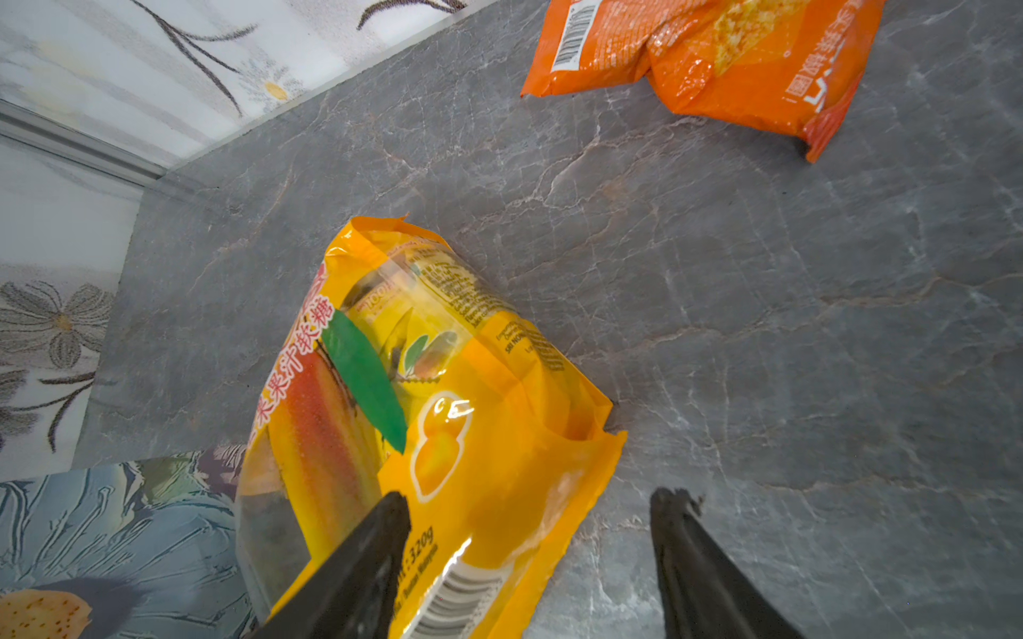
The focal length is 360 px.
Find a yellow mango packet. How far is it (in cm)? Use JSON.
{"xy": [421, 395], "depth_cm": 12.9}
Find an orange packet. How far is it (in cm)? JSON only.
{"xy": [762, 65], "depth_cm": 13.3}
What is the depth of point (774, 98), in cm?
13.2
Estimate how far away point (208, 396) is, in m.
0.310
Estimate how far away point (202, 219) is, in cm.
39.0
